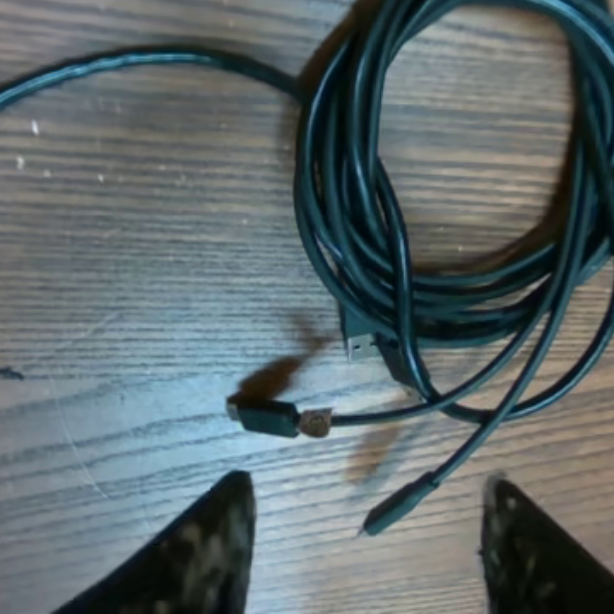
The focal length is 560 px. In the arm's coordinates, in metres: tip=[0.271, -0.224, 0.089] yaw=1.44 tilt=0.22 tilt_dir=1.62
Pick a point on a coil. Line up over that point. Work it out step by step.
Coil: at (486, 188)
Spot straight below the gripper: (310, 291)
Error right in the picture ~ 0.058 m
Error up in the picture ~ 0.032 m
Picture right, in the arm's axes = (cos(yaw), sin(yaw)) = (cos(1.44), sin(1.44)) = (0.130, 0.991)
Picture up, in the arm's axes = (-sin(yaw), cos(yaw)) = (-0.991, 0.130)
Move = error right * picture right + error up * picture up = 0.058 * (0.130, 0.991) + 0.032 * (-0.991, 0.130) = (-0.024, 0.062) m
Goal = tip + move = (0.271, -0.224) + (-0.024, 0.062) = (0.247, -0.162) m
Length of the move = sqrt((-0.024)**2 + 0.062**2) = 0.066 m
Already lined up (within 0.02 m)? 0.066 >= 0.02, so no
